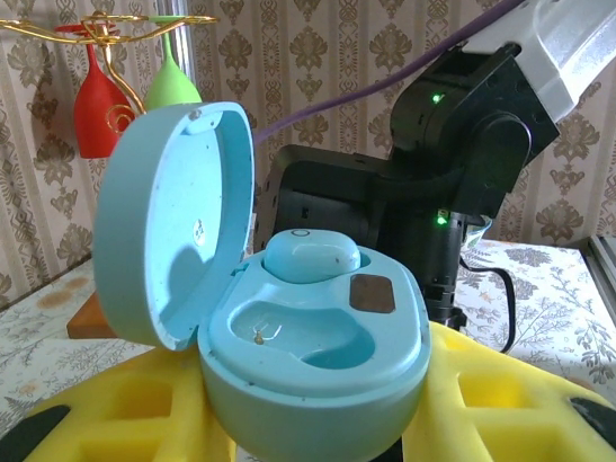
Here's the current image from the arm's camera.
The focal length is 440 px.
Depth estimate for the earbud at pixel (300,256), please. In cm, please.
In this image, the depth of the earbud at pixel (300,256) is roughly 9.1 centimetres.
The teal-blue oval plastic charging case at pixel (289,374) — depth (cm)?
The estimated depth of the teal-blue oval plastic charging case at pixel (289,374) from the camera is 6.2 centimetres.
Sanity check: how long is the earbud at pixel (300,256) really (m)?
Based on the photo, the length of the earbud at pixel (300,256) is estimated at 0.020 metres.
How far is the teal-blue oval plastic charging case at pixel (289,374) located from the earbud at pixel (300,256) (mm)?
A straight line from the teal-blue oval plastic charging case at pixel (289,374) to the earbud at pixel (300,256) would be 31 millimetres long.
